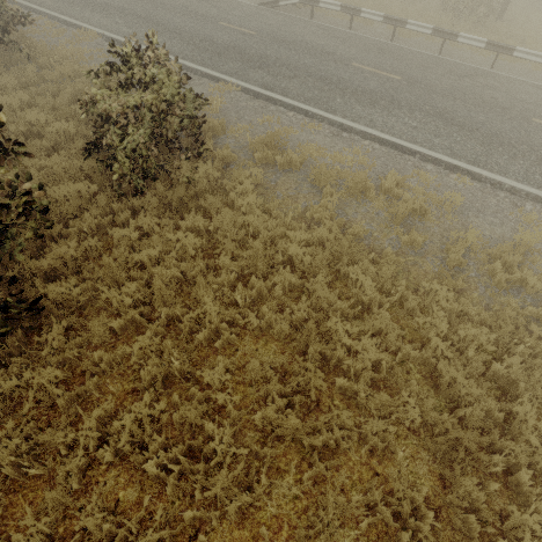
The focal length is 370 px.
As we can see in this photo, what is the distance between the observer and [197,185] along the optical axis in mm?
7921

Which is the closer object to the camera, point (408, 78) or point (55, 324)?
point (55, 324)

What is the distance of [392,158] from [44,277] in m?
7.87

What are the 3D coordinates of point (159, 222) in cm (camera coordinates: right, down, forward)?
(-220, -94, 748)

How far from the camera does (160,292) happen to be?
5.89 meters

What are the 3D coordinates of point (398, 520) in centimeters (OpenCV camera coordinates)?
(148, 290, 414)

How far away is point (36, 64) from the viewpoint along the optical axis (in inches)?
467

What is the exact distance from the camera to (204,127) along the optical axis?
9304 millimetres

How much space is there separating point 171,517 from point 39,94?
37.3ft

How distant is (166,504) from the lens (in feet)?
13.8

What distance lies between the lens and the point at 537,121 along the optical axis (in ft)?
34.1

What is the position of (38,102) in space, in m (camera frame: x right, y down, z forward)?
(-5.98, -4.34, 10.01)

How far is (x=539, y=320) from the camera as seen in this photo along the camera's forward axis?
6.03 metres

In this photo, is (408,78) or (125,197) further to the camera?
(408,78)

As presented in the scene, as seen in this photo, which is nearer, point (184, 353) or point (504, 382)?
point (184, 353)

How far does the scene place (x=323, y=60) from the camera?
12.7 metres

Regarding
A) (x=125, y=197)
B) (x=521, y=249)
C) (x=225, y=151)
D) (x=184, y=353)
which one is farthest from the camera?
(x=225, y=151)

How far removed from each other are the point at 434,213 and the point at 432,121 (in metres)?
3.91

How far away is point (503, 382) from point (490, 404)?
2.41 feet

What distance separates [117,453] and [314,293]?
11.4ft

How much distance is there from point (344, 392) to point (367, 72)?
433 inches

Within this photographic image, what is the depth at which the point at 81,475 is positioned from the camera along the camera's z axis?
4.37 m

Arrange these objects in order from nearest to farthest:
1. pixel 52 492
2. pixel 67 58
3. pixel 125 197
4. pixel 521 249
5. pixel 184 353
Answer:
pixel 52 492 < pixel 184 353 < pixel 521 249 < pixel 125 197 < pixel 67 58
